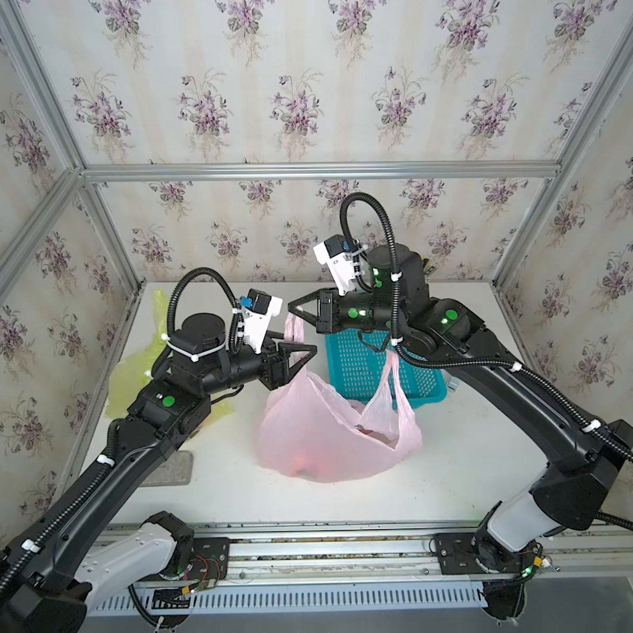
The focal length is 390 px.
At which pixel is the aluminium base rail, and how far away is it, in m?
(344, 555), 0.756 m
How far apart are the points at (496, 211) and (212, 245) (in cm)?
82.4
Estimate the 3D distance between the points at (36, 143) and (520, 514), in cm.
113.4
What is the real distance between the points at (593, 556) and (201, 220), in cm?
119.2
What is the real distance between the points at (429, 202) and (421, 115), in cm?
24.0
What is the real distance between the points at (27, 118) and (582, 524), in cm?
115.8
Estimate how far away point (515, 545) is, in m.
0.61
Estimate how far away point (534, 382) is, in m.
0.45
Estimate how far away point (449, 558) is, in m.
0.74
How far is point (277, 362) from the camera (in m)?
0.57
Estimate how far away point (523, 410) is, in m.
0.45
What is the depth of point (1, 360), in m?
0.73
